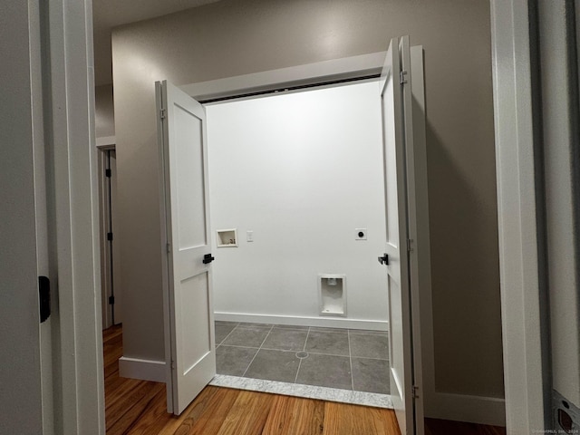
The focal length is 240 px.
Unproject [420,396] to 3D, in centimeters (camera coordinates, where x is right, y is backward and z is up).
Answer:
(62, -114, -85)

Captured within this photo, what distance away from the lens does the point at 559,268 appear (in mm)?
335

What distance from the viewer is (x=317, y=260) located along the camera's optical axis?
2816mm

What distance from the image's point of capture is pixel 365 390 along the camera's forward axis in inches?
65.9

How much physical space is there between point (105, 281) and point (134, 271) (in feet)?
4.37

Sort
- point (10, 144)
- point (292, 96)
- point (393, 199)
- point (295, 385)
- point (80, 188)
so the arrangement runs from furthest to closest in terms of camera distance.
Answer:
1. point (292, 96)
2. point (295, 385)
3. point (393, 199)
4. point (80, 188)
5. point (10, 144)

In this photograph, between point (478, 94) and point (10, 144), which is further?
point (478, 94)

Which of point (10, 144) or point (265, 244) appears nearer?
point (10, 144)

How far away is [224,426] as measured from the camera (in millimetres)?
1406

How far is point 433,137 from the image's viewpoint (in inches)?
58.2

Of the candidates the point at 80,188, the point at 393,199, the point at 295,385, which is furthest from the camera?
the point at 295,385

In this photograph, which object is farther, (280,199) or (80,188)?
(280,199)

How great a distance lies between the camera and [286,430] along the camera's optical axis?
136cm

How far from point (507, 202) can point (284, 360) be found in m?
2.13

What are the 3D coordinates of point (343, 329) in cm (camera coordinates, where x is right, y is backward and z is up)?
(59, -267, -124)

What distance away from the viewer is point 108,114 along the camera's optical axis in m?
2.75

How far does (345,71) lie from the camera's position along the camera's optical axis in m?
1.56

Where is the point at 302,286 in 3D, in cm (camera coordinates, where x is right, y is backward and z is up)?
(15, -285, -82)

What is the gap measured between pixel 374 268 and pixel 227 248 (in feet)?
5.85

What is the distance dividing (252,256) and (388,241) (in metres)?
1.87

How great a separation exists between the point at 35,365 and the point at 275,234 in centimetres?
254

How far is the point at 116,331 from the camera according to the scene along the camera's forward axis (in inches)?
109

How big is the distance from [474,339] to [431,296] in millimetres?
343
